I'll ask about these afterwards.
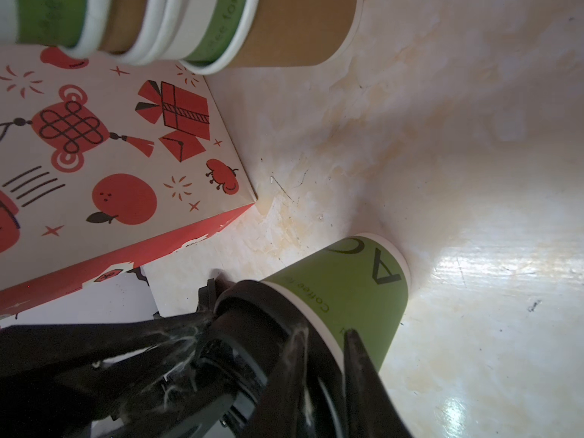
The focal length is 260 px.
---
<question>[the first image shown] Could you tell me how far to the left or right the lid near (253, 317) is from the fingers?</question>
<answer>left: 28 millimetres</answer>
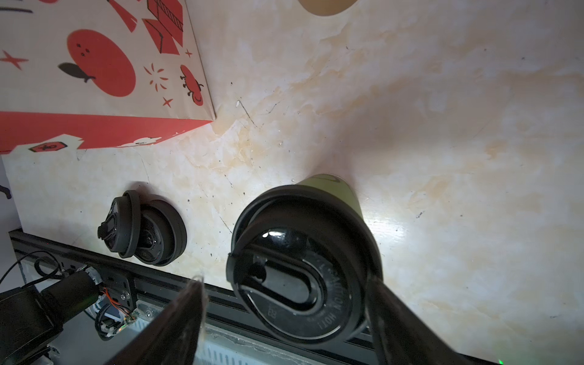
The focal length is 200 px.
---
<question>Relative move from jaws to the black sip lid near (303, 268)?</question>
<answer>right: 11 millimetres; up: 4 millimetres; forward: 7 millimetres</answer>
